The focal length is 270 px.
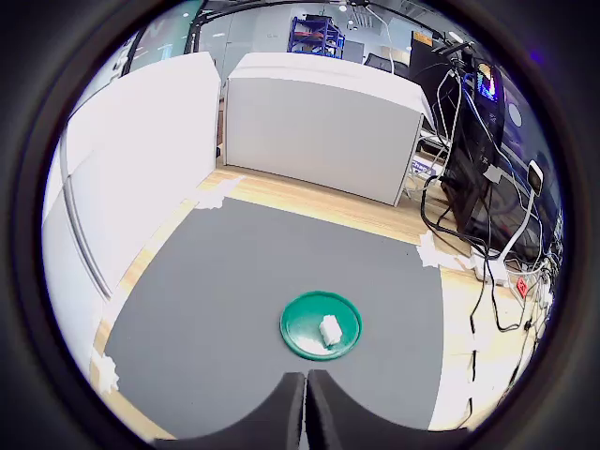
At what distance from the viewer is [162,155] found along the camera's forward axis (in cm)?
30.4

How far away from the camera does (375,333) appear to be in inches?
10.30

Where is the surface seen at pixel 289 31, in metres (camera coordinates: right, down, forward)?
(-0.207, -3.058, 2.658)

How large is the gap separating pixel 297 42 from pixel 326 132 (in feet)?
12.524

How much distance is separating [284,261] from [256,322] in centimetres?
9.3

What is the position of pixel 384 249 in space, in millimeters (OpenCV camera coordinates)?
(116, 25, 365)

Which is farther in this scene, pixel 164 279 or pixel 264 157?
pixel 264 157

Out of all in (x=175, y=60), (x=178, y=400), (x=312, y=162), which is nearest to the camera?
(x=178, y=400)

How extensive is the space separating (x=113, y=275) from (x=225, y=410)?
217 mm

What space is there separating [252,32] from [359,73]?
3784 mm

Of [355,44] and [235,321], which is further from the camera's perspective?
[355,44]

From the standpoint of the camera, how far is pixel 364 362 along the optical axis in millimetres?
233

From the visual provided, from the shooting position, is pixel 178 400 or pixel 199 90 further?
pixel 199 90

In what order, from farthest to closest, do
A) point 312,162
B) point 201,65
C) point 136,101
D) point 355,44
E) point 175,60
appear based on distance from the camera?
point 355,44 → point 312,162 → point 201,65 → point 175,60 → point 136,101

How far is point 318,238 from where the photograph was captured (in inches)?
14.40

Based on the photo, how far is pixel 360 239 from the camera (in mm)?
374

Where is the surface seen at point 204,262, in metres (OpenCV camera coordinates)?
(-0.121, 0.038, 0.309)

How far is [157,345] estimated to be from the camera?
20.9 centimetres

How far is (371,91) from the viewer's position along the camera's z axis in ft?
1.090

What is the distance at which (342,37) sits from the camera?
10.616 ft

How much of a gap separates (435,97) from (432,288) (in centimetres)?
40.8

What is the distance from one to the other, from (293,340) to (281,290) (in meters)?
0.068

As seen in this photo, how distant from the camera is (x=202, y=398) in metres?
0.176
